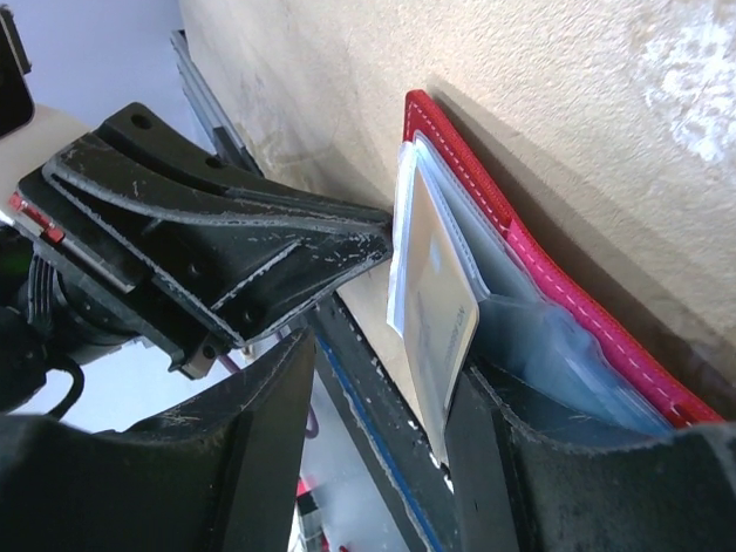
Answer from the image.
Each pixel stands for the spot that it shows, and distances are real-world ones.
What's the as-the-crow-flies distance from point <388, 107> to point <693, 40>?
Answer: 0.101 metres
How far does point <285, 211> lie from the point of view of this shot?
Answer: 0.170 metres
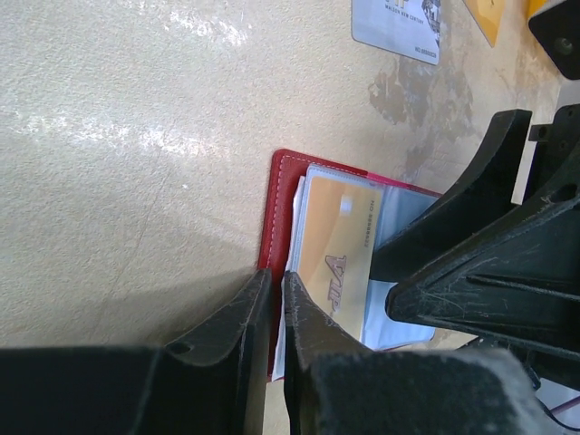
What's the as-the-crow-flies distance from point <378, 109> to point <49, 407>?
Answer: 0.192 metres
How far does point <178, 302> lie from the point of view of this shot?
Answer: 0.129 metres
